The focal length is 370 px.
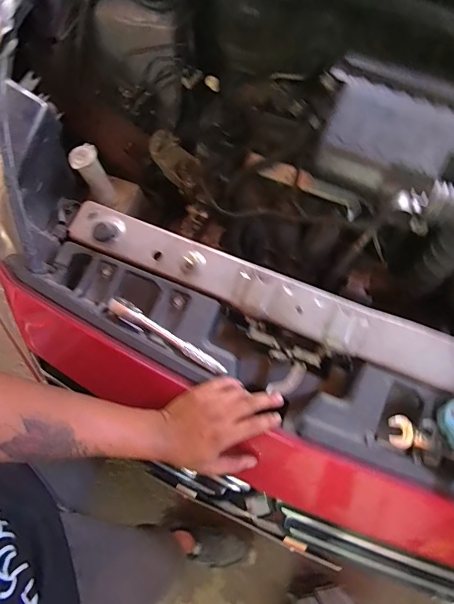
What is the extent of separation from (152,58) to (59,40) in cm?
17.8

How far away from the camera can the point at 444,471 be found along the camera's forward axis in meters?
0.47

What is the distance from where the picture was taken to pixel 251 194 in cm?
68.1

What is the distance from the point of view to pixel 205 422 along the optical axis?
0.44 meters

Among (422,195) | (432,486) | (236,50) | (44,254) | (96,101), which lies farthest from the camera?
(236,50)

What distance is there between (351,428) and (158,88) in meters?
0.78

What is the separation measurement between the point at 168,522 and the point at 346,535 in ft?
2.56

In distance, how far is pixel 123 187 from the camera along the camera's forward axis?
75.9 cm

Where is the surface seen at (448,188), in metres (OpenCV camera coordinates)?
(0.308, -0.158, 0.512)

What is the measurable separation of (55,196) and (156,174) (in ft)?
0.66

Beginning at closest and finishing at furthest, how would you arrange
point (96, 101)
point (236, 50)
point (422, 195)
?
point (422, 195)
point (96, 101)
point (236, 50)

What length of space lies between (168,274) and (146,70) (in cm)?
51.6

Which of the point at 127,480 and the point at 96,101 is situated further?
the point at 127,480

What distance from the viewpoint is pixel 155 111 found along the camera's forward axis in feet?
2.76

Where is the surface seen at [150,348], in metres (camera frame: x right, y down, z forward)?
(-0.110, 0.067, 0.528)

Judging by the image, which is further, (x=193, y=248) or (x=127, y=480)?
(x=127, y=480)

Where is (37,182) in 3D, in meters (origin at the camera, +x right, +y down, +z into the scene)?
(-0.324, -0.206, 0.632)

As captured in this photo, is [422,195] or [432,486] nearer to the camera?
[432,486]

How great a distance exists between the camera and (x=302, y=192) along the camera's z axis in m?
0.65

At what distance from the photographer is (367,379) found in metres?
0.52

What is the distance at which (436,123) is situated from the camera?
0.52m

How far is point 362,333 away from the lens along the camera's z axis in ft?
1.71

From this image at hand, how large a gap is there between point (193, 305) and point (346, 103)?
369mm
